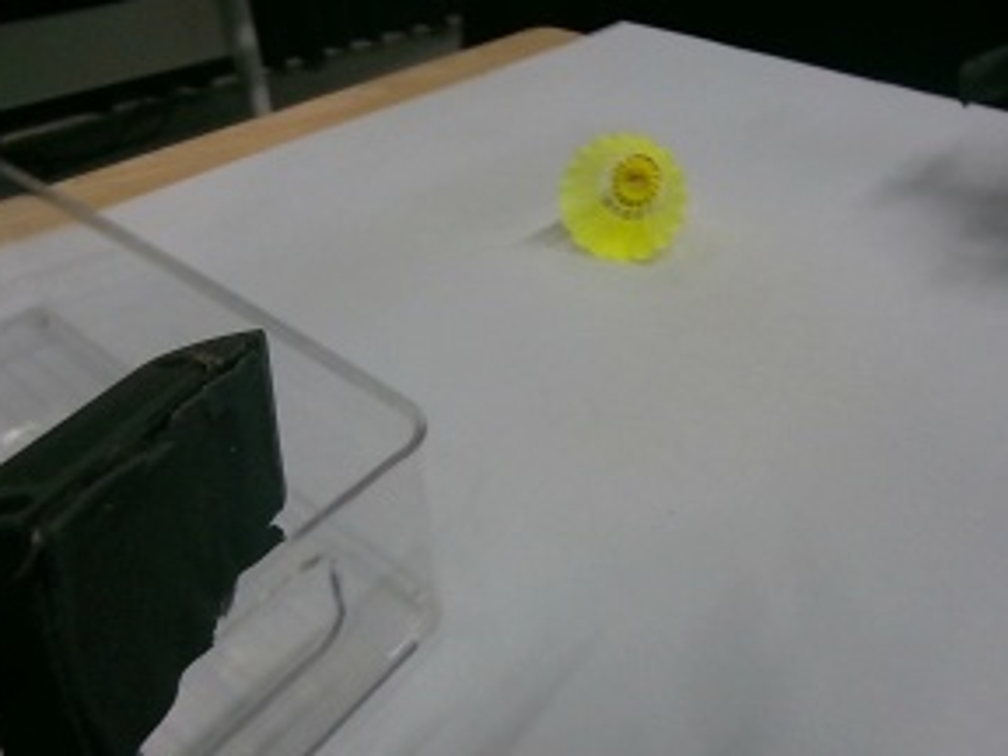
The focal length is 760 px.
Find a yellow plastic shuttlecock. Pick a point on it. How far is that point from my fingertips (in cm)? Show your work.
Where the fingertips would meet: pixel (646, 387), depth ~ 11.4 cm
Yellow plastic shuttlecock: pixel (624, 194), depth ~ 38.0 cm
Forward = object depth - fingertip depth = 38.0 - 11.4 = 26.6 cm
Right of the fingertips ~ 1.2 cm
Down from the fingertips ~ -7.9 cm
Total distance = sqrt(forward**2 + right**2 + down**2) = sqrt(26.6**2 + 1.2**2 + (-7.9)**2) = 27.8 cm
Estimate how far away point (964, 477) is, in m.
0.281
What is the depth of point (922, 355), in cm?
33.8
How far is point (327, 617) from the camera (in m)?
0.202
